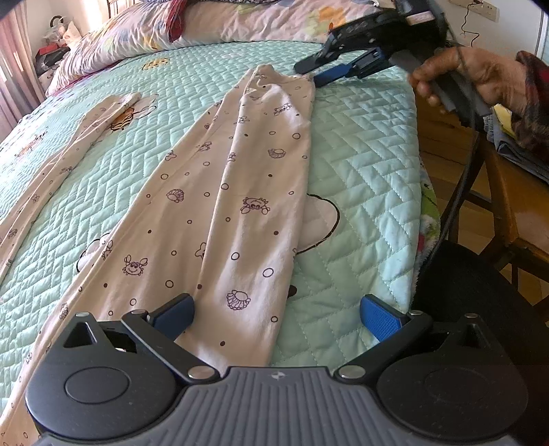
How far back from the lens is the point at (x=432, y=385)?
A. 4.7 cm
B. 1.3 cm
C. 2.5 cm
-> A
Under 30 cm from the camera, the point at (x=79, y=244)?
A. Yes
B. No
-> A
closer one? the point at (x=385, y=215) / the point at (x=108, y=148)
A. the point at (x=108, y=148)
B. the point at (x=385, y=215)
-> B
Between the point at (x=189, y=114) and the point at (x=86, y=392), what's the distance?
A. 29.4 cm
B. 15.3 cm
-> A
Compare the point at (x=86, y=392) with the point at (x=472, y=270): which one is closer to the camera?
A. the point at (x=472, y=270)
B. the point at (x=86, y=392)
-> B
